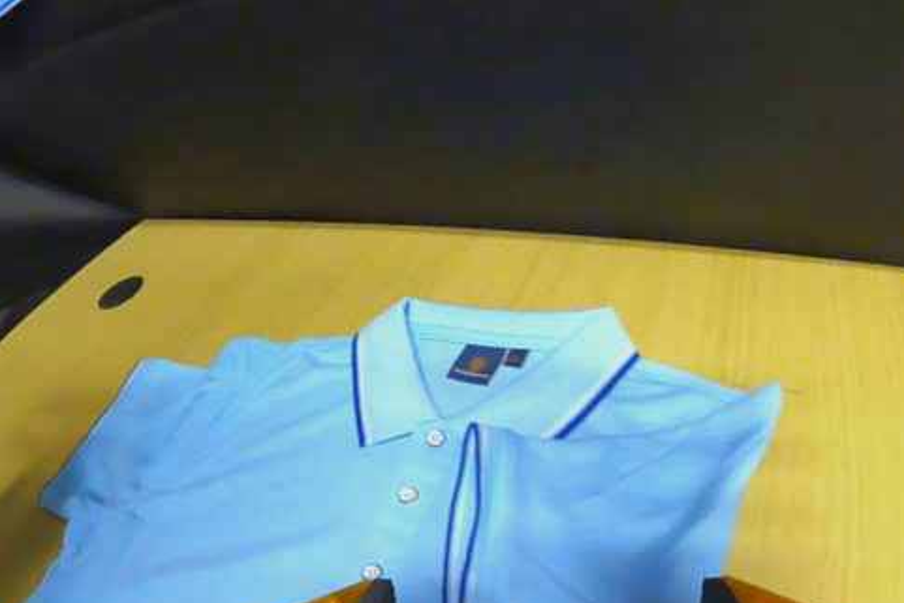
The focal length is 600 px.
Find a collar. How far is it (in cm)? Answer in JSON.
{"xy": [585, 355], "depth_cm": 34.5}
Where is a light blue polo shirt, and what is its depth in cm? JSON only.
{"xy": [459, 449], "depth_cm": 30.1}
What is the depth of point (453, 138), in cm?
37.3
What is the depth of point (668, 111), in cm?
31.3
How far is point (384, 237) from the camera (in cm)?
47.9
